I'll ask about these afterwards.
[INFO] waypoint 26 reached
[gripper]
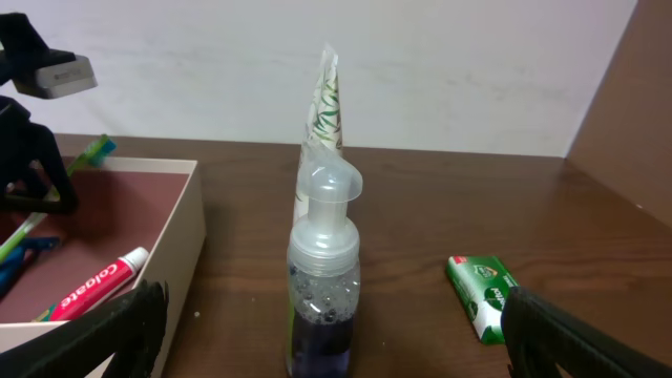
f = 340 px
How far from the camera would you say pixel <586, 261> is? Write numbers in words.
sixteen inches
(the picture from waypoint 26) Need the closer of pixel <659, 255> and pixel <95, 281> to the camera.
pixel <95, 281>
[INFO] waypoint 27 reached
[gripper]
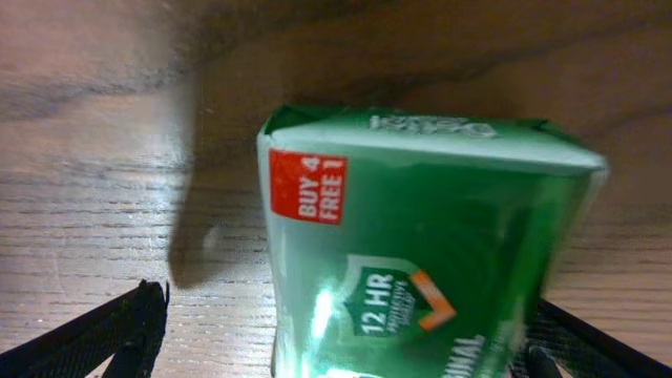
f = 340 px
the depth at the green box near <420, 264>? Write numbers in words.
two inches
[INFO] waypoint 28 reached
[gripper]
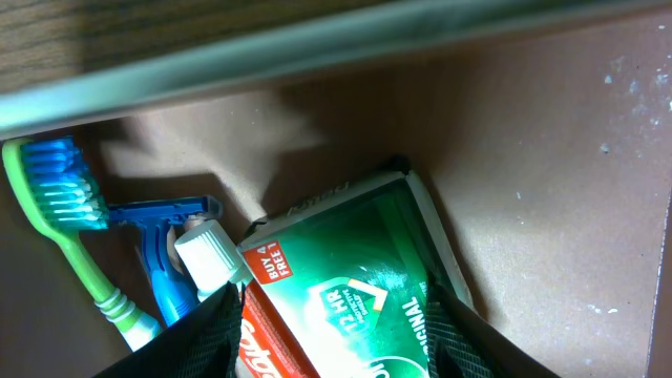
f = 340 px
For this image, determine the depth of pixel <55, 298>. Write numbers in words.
four inches
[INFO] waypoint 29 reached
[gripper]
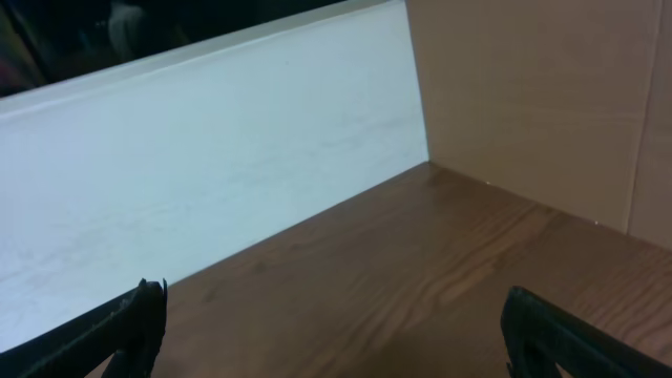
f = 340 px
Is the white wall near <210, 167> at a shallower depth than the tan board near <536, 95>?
no
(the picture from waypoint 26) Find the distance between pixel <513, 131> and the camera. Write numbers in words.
twenty-five inches
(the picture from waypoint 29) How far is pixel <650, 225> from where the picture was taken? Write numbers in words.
seventeen inches
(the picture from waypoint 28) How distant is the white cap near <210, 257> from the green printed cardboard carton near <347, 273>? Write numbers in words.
two inches
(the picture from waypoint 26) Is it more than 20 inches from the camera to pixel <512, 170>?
yes
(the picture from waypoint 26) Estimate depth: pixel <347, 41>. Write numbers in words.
twenty-one inches
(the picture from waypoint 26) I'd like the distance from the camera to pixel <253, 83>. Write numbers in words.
twenty-two inches
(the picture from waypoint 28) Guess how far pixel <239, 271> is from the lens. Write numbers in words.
four inches
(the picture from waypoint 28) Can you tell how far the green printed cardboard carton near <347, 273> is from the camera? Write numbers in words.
four inches
